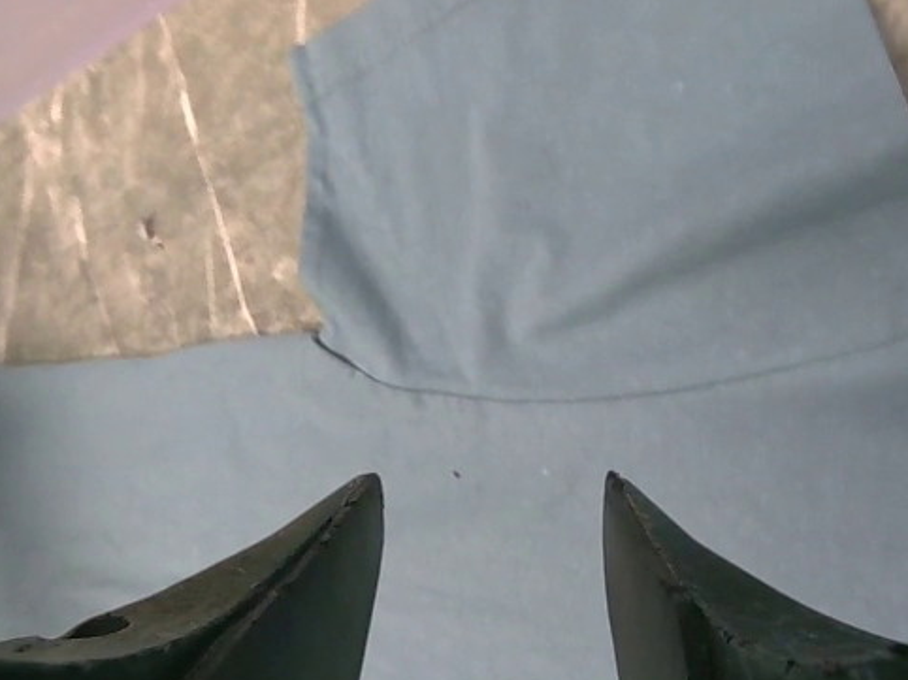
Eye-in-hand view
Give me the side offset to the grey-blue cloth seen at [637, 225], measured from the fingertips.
That's 42 mm to the right.
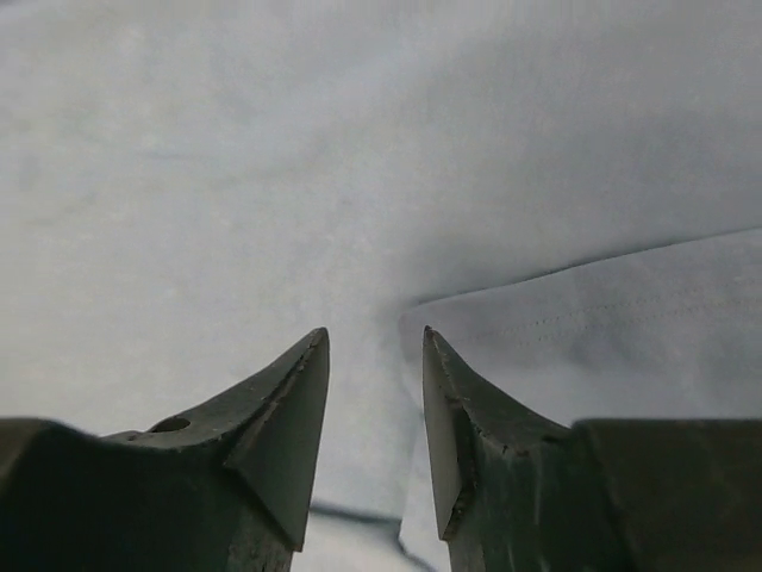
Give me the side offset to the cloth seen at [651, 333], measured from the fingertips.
That's 106 mm to the right.
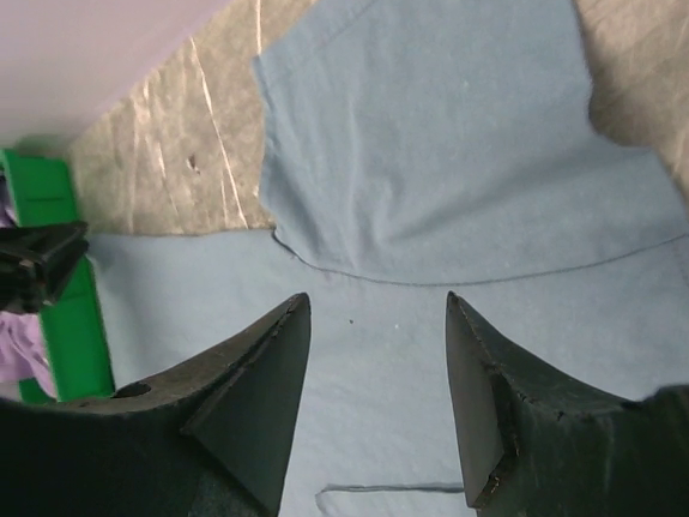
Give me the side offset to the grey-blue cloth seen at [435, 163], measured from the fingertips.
That's 25 mm to the right.
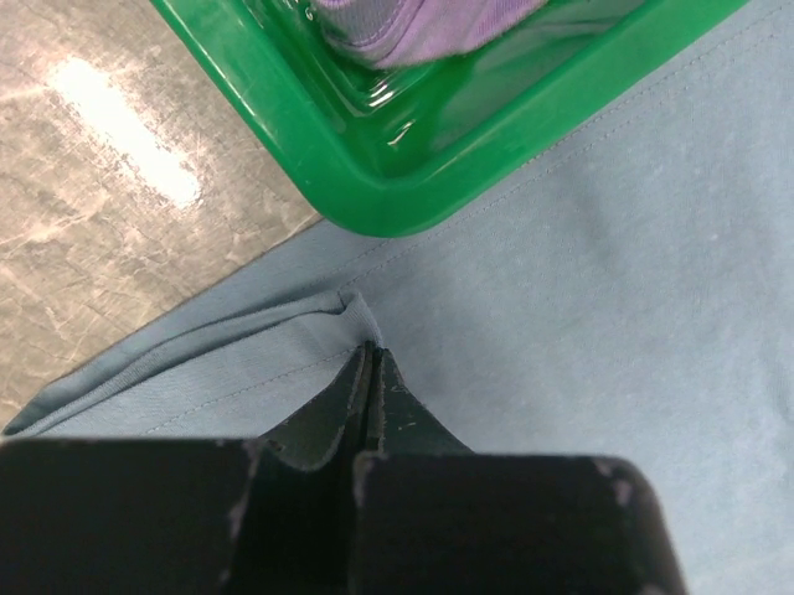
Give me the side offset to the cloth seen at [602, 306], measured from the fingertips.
That's 85 mm to the right.
